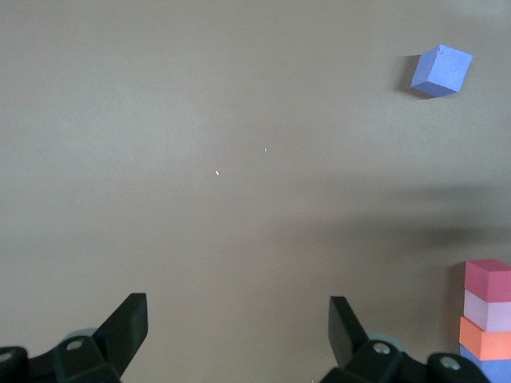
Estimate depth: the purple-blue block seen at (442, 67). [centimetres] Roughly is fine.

51 cm

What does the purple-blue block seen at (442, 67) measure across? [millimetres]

81 mm

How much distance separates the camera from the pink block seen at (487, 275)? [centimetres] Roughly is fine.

56 cm

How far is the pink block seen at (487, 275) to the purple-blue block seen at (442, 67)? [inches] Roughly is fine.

15 in

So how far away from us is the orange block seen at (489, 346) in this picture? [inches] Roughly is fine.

23 in

